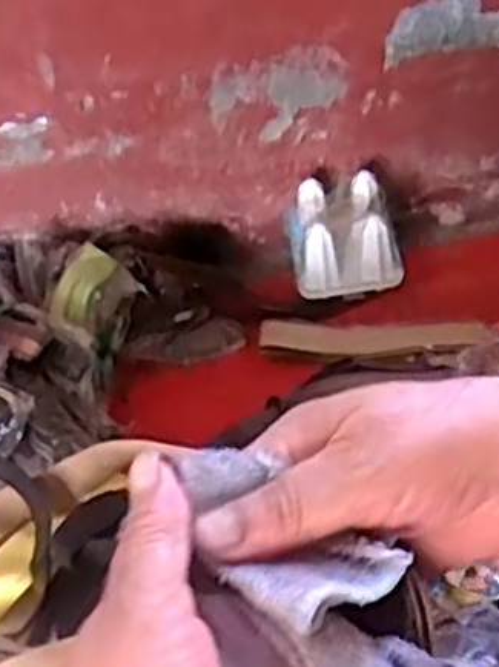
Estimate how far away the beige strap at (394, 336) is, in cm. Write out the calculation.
Edges: (258, 336), (498, 339)
Real span ~ 27.2 cm
Apparent span = sqrt((498 - 258)**2 + (339 - 336)**2) = 240 px
Focal length ~ 940 px
Depth = focal length * real span / apparent span = 940 * 27.2 / 240 = 106.5 cm
